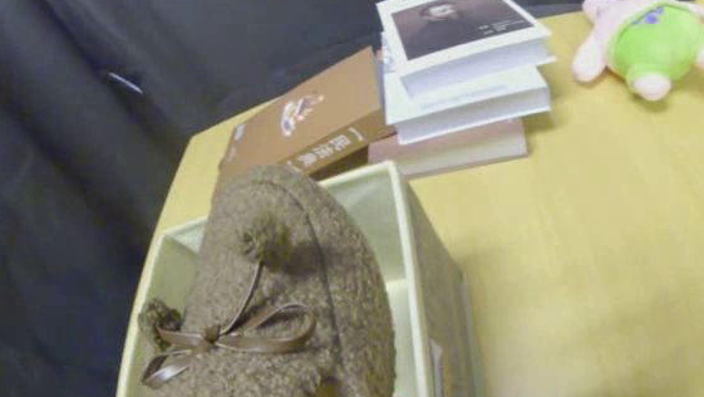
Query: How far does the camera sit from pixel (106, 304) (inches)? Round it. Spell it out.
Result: Twenty-six inches
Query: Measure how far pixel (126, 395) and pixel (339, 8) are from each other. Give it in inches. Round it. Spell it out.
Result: Thirty inches
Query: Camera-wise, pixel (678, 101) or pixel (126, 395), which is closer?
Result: Pixel (126, 395)
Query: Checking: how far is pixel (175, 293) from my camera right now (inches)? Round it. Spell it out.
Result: Eleven inches
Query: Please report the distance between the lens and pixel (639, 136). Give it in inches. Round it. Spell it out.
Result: Fourteen inches
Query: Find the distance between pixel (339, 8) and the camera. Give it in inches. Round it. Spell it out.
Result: Twenty-eight inches
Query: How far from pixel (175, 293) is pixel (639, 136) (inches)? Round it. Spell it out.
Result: Nineteen inches
